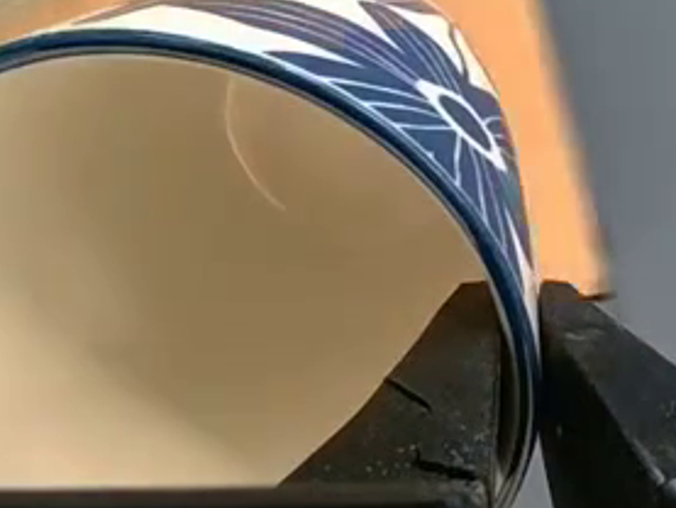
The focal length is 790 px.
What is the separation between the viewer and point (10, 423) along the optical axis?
0.415 feet

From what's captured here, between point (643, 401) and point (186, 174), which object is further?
point (186, 174)

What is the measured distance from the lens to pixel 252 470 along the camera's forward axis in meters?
0.133

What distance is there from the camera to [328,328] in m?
0.151

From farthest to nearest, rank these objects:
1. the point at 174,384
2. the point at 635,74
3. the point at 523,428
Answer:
the point at 635,74, the point at 174,384, the point at 523,428

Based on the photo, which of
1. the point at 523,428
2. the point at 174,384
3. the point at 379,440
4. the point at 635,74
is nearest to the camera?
the point at 379,440

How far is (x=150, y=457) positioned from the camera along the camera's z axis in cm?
13.3

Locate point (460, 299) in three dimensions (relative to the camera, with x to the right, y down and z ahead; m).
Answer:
(0.015, 0.006, 0.098)

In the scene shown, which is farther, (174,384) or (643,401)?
(174,384)

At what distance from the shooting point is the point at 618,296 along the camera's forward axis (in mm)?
307

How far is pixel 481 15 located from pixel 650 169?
0.307ft

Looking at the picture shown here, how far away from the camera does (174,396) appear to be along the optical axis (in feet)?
0.465

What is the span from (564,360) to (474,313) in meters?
0.013

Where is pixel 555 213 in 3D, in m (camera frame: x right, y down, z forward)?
(0.073, -0.013, 0.262)

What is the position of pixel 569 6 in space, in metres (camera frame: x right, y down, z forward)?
(0.085, -0.091, 0.281)

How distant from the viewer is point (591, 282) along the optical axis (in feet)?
0.872

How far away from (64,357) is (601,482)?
3.64 inches

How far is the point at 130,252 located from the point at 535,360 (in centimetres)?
8.2

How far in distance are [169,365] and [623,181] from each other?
208 millimetres

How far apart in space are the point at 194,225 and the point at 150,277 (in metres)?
0.013

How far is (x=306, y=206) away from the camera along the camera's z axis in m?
0.165

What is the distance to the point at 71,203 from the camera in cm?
13.8

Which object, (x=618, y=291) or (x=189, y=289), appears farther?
(x=618, y=291)
